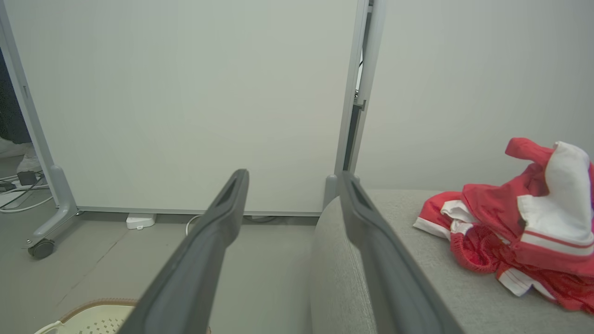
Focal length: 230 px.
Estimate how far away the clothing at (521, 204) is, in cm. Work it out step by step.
Actual span ≈ 16.9 cm
Edge pixels: (500, 282), (538, 144)
Apparent span = √((538 − 500)² + (282 − 144)²) = 143 px
Depth = focal length × actual span / apparent span = 230 × 16.9 / 143 = 27.2 cm
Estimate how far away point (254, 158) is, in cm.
76.1
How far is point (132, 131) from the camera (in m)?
0.71
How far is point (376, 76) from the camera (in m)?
0.66
